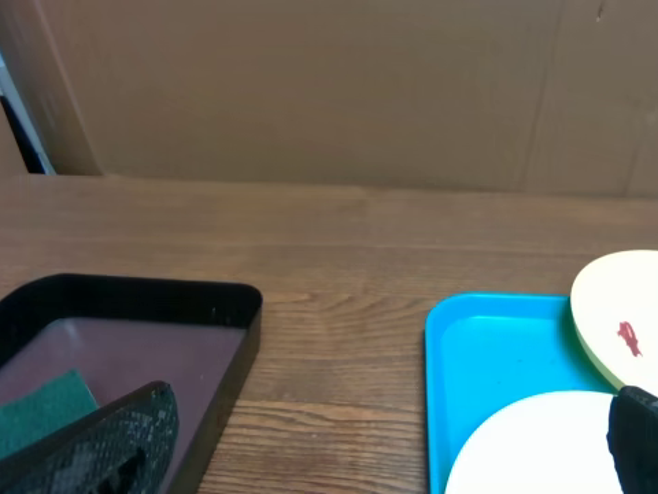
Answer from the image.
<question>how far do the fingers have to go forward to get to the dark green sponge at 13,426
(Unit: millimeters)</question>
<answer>103</answer>
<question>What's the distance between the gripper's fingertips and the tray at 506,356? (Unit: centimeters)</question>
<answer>26.4</answer>
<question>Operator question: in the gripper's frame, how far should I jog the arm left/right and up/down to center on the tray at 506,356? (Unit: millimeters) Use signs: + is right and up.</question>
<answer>85, -151</answer>
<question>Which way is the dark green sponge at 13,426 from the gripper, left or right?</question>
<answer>left</answer>
